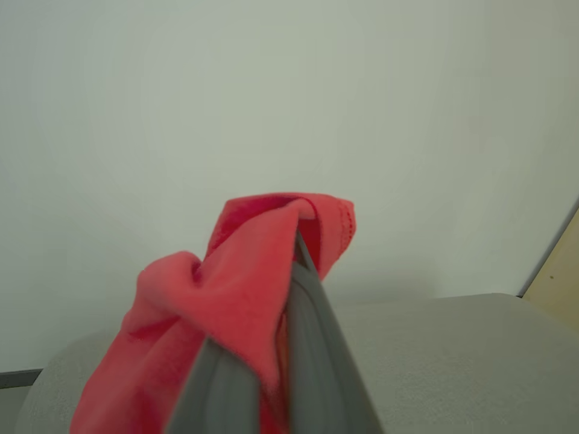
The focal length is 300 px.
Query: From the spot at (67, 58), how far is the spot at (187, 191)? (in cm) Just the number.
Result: 25.8
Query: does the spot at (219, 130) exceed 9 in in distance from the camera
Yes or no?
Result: yes
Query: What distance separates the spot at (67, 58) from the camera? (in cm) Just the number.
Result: 37.2
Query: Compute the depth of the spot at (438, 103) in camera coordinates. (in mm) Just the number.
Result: 577
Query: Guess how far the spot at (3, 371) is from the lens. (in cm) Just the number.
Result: 53.4
